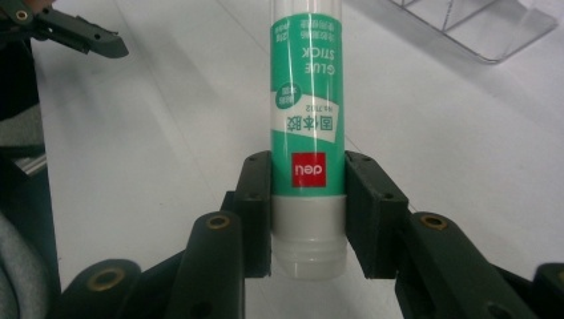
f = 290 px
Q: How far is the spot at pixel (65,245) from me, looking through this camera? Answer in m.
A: 0.193m from the camera.
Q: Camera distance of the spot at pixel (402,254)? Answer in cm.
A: Roughly 6.9cm.
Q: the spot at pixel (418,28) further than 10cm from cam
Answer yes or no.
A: yes
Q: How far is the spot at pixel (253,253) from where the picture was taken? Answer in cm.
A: It's roughly 7.1cm from the lens.
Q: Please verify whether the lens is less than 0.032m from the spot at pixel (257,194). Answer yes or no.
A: no
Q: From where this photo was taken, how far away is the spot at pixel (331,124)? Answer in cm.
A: Looks like 7.8cm.
